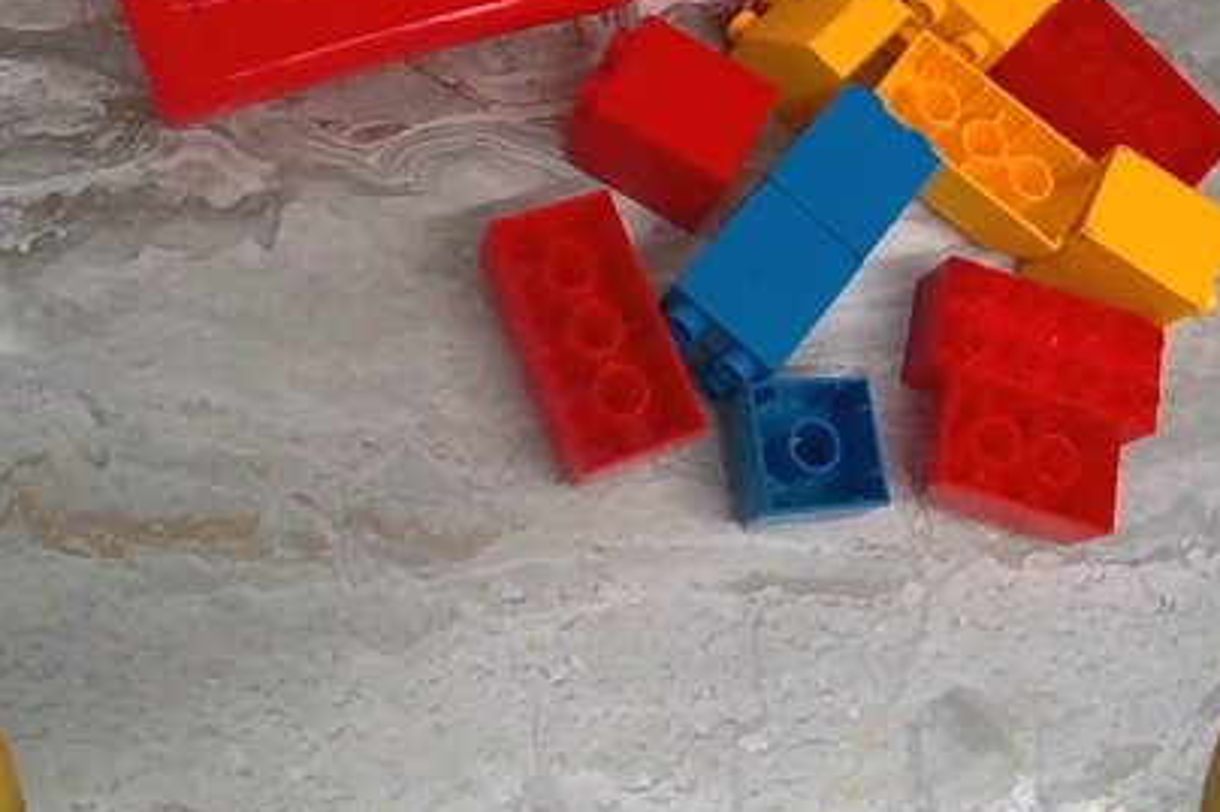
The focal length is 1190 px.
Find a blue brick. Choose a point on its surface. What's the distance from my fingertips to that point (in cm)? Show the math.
Where the fingertips would meet: pixel (604, 788), depth ≈ 9.3 cm
Blue brick: pixel (859, 167), depth ≈ 29.5 cm
Ahead = object depth - fingertip depth = 29.5 - 9.3 = 20.2 cm
Right of the fingertips ≈ 6.6 cm
Down from the fingertips ≈ -7.9 cm
Straight-line distance = √(ahead² + right² + down²) = √(20.2² + 6.6² + (-7.9)²) = 22.7 cm
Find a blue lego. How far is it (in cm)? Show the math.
Location: (798, 439)
Edge pixels: (724, 458), (880, 439)
Span in pixels = √((880 - 724)² + (458 - 439)²) = 157 px
Real span ≈ 3.8 cm
Depth = focal length · real span / span in pixels = 1190 · 3.8 / 157 = 28.8 cm
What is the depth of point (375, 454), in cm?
28.0
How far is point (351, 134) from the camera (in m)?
0.303
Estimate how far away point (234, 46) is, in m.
0.263
